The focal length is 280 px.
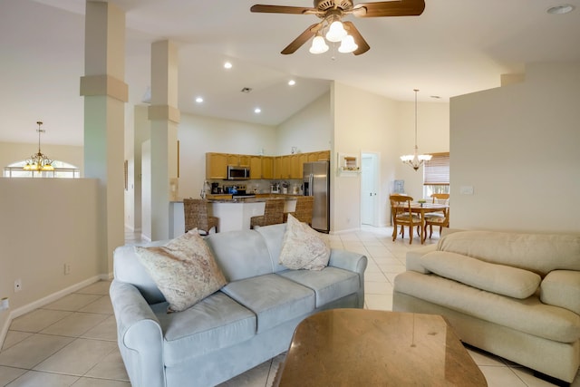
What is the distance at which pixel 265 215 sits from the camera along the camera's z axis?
188 inches

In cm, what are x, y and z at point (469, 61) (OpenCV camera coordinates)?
(277, -204, 426)

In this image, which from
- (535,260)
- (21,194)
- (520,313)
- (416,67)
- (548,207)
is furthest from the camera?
(416,67)

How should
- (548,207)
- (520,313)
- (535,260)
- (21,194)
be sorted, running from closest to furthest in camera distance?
(520,313)
(535,260)
(21,194)
(548,207)

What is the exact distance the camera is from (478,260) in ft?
7.16

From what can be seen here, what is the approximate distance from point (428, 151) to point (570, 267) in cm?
594

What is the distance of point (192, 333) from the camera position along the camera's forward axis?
1.48 m

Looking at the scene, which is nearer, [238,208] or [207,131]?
[238,208]

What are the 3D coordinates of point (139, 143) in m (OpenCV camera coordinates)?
(-3.77, -1.25, 6.90)

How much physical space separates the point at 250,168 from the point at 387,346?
7469 millimetres

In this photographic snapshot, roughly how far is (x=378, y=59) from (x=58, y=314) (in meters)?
5.53

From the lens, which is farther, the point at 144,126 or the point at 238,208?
the point at 144,126

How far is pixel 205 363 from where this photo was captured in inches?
61.0

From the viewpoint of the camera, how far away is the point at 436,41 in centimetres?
381

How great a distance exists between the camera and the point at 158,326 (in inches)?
55.3

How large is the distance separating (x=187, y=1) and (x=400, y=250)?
16.5 feet

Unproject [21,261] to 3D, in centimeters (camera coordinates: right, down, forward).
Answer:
(-250, 63, 256)

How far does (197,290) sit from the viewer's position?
1.80m

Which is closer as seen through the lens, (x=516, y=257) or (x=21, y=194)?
(x=516, y=257)

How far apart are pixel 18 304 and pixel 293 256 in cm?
257

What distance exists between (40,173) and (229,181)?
6.65 meters

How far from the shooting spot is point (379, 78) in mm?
5867

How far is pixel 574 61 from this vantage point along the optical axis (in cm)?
347
